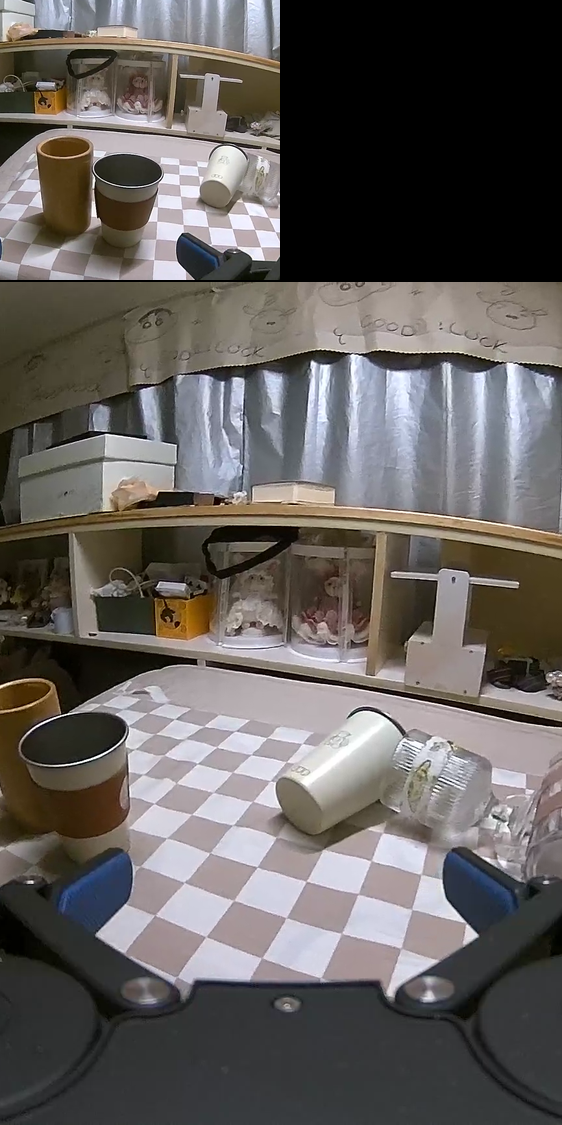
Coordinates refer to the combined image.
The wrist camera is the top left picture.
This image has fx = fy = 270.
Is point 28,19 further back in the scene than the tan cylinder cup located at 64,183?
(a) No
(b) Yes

(b) Yes

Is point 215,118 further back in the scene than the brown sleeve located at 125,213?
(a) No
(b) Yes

(b) Yes

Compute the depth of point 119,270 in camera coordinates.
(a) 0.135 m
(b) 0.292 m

(b) 0.292 m

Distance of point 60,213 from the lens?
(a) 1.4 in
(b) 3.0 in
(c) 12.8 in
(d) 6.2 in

(c) 12.8 in

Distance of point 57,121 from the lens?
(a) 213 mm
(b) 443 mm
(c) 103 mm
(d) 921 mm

(d) 921 mm

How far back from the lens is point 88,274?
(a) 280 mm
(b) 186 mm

(a) 280 mm

